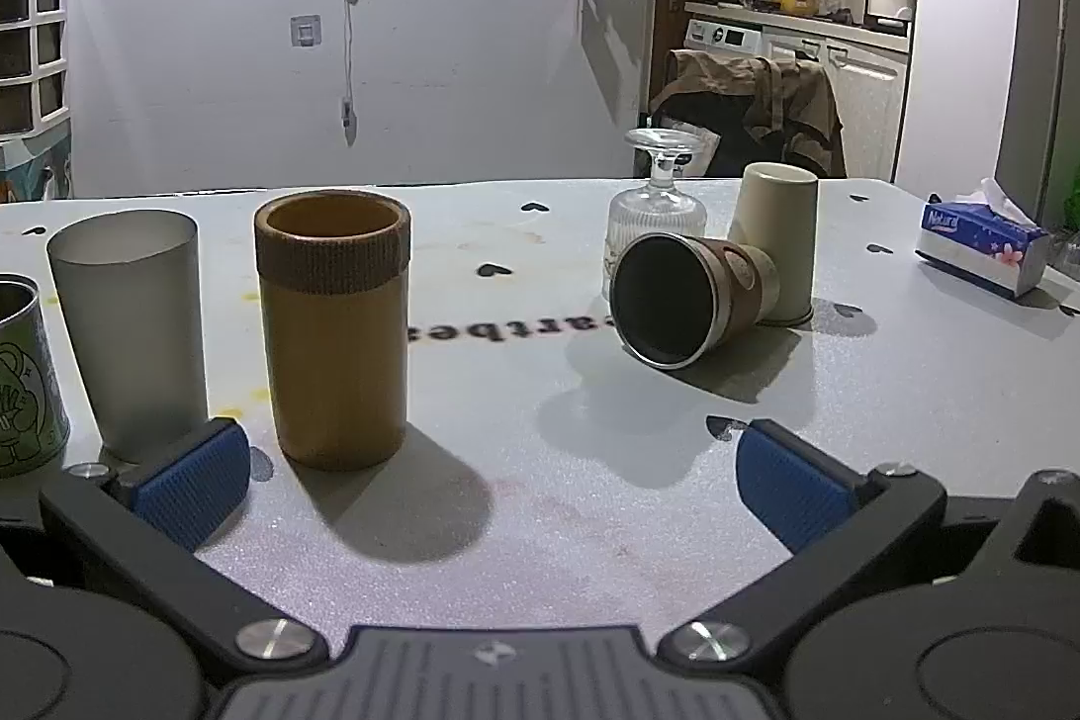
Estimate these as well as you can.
### Need depth of the grey tumbler at (124, 270) from the camera. Answer in centimeters. Roughly is fine.
29

### The beige cup at (678, 292) vs the tissue box at (997, 251), which is nearer the lens?
beige cup

### wondering how long the brown tumbler at (332, 251) is
Answer in centimeters. Roughly is fine.
13

### What's the range from the camera to the brown tumbler at (332, 251) (centimeters)? Roughly is fine.
30

### Does the beige cup at (678, 292) surpass 4cm in width?
Yes.

### Does the brown tumbler at (332, 251) fit in 2.6cm of space side to side?
No.

